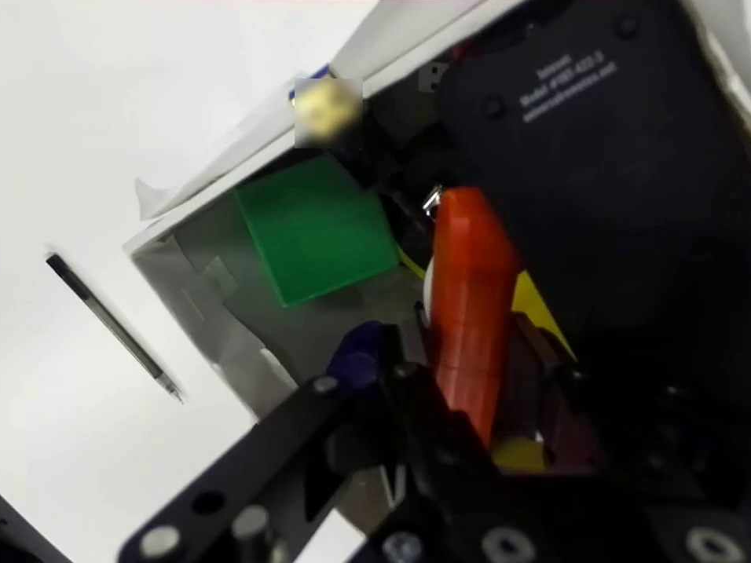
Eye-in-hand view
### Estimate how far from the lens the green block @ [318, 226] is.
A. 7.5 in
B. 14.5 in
A

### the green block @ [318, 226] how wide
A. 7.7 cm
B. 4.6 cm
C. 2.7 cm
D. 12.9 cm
B

